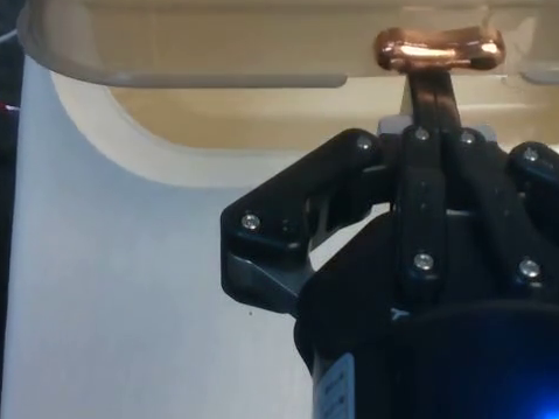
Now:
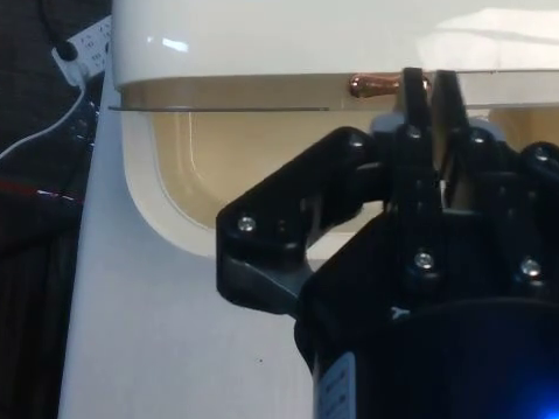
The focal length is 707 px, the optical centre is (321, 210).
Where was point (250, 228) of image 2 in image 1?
moved
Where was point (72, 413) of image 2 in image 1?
[15, 381]
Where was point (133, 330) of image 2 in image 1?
[86, 282]
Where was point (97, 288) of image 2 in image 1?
[39, 229]
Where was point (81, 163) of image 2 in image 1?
hidden
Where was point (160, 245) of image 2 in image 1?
[118, 176]
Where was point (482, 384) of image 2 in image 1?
on the gripper
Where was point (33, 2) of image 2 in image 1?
out of view
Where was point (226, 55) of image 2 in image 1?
out of view
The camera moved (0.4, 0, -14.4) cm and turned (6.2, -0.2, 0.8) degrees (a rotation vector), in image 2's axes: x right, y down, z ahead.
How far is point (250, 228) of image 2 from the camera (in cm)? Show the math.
Same point in image 1: it moved, so can't triangulate
Depth ~ 15.6 cm
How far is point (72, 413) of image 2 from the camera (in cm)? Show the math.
Same point in image 1: (15, 381)
Lens distortion: small
Without the rotation = (15, 381) rotated by (-6.2, 0.2, -0.8) degrees = (11, 469)
Shift in x = 11 - 72 = -61 px
Pixels from centre = 11 - 321 = -310 px
Depth = (focal length * move right - pixels from centre * move ahead) / shift = (707 * 0.4 - (-310) * (-14.4)) / (-61) = (282.8 - 4464) / (-61) = -4181.2 / (-61) = 68.5 cm
